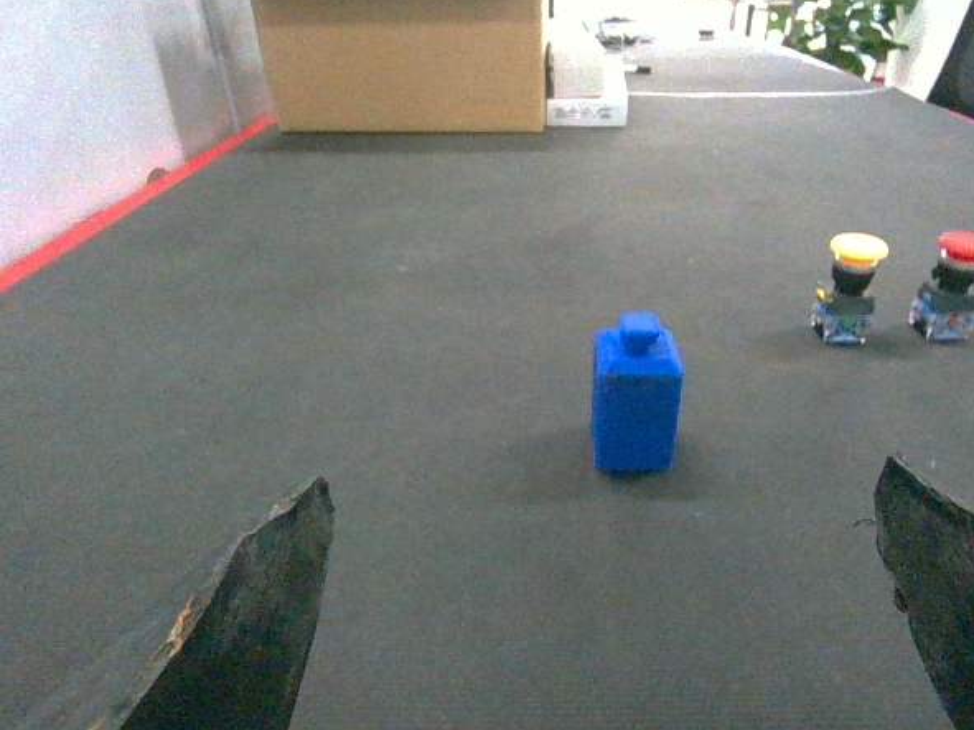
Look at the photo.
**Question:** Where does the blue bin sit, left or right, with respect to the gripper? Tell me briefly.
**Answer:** Going by the photo, right.

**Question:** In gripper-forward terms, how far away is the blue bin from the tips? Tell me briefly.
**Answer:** It's 0.228 meters.

